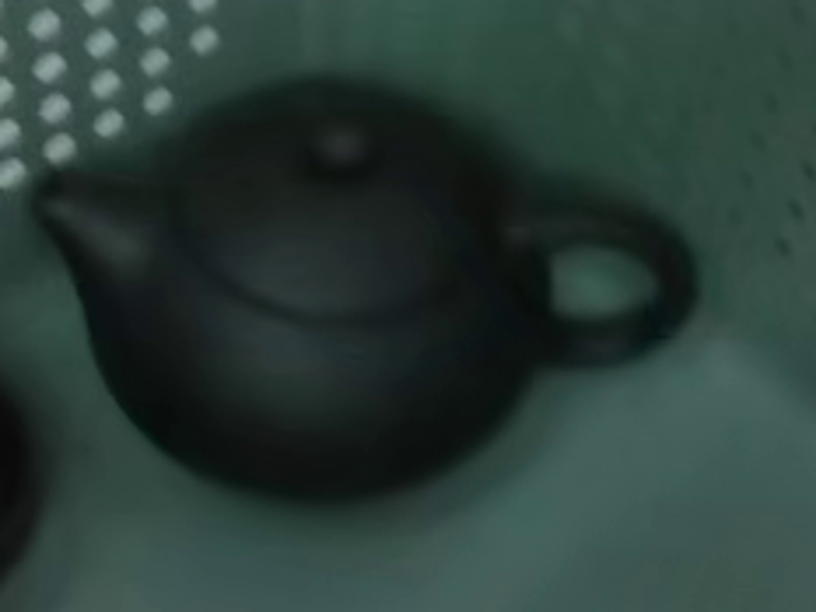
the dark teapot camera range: 14 inches
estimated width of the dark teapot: 3 inches
